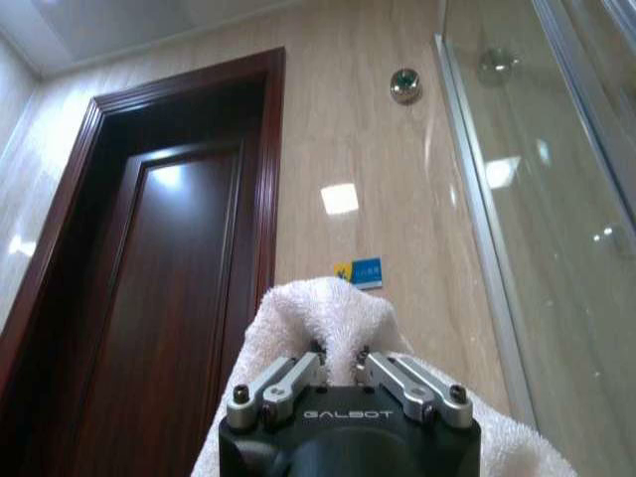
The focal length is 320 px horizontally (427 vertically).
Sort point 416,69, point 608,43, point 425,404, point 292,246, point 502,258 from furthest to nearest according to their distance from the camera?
point 416,69 > point 292,246 > point 502,258 > point 608,43 > point 425,404

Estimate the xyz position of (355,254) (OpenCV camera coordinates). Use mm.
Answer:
(88, 20, 820)

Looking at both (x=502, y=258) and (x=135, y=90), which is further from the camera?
(x=135, y=90)

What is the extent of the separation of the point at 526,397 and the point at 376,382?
1.910 feet

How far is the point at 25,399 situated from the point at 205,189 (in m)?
0.68

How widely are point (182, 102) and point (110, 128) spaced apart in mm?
317

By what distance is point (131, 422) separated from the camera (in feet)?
2.87

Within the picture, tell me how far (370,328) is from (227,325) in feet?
2.61

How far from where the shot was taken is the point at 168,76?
1.28m

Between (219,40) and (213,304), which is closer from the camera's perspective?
(213,304)

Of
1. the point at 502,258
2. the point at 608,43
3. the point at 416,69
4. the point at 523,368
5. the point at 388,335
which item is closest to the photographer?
the point at 388,335

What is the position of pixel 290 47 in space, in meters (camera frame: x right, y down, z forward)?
(-0.110, -0.545, 1.190)

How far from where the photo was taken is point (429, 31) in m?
1.08

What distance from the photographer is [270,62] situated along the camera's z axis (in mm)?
1150

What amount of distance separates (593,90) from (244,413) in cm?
47.1

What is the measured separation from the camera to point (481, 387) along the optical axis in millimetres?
644

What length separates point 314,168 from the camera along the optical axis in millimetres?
954

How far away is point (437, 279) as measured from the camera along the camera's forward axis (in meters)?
0.75

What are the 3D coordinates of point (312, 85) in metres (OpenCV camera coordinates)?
(-0.027, -0.400, 1.090)

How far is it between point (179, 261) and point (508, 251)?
0.94 m

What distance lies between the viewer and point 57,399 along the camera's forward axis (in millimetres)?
945

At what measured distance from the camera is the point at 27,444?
0.90m

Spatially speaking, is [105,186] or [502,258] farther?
[105,186]
